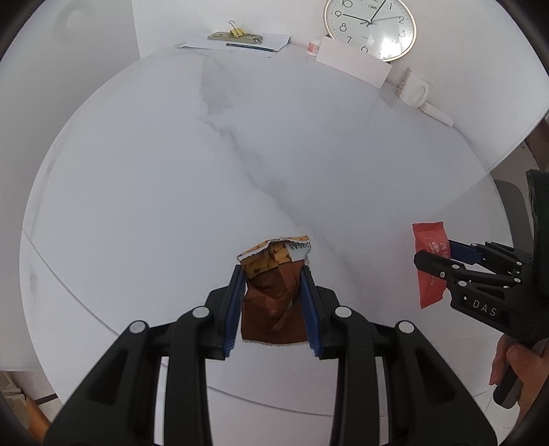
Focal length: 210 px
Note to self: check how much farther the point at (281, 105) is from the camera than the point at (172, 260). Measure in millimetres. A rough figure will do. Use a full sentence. How much farther the point at (281, 105) is than the point at (172, 260) from the camera: 120 mm.
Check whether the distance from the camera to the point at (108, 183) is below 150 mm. No
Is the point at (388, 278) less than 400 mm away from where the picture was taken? Yes
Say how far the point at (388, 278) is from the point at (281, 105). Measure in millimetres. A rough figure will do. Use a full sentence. The segment joining the point at (388, 278) and the point at (281, 105) has a length of 313 mm.
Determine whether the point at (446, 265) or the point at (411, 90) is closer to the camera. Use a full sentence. The point at (446, 265) and the point at (411, 90) differ in depth, and the closer of them is the point at (446, 265).
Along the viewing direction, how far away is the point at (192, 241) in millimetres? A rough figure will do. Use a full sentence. The distance between the camera and the point at (192, 241) comes out to 213 mm.
